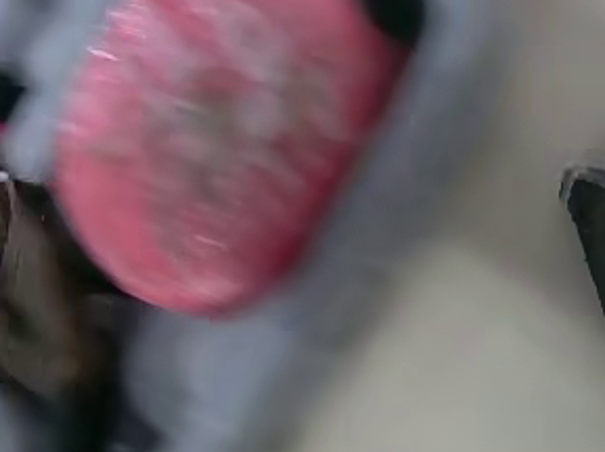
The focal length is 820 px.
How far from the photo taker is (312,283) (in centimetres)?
10.7

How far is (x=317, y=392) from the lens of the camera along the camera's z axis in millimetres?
116

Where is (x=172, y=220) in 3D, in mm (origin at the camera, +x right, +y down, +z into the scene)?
(-19, -1, 117)

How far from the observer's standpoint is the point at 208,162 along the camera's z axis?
0.114 metres

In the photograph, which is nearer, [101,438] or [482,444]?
[482,444]

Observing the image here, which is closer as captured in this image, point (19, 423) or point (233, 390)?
point (233, 390)

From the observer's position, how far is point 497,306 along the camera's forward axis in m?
0.102

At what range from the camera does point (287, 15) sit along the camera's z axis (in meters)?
0.107

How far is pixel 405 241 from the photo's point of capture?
107 millimetres

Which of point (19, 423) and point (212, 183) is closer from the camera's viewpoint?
point (212, 183)

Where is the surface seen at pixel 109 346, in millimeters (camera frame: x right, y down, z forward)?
(-31, 19, 133)

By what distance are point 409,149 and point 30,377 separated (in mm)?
77

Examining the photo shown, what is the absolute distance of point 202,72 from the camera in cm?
11.5

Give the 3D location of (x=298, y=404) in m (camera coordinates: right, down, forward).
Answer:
(-0.001, 0.024, 0.114)

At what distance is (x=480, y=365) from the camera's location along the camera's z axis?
103 millimetres

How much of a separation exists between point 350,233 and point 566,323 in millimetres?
27

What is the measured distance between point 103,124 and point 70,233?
2.1 centimetres

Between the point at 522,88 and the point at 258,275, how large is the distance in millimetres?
40

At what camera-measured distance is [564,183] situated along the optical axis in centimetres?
9.9

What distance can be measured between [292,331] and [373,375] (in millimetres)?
12

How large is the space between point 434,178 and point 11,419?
0.083 meters
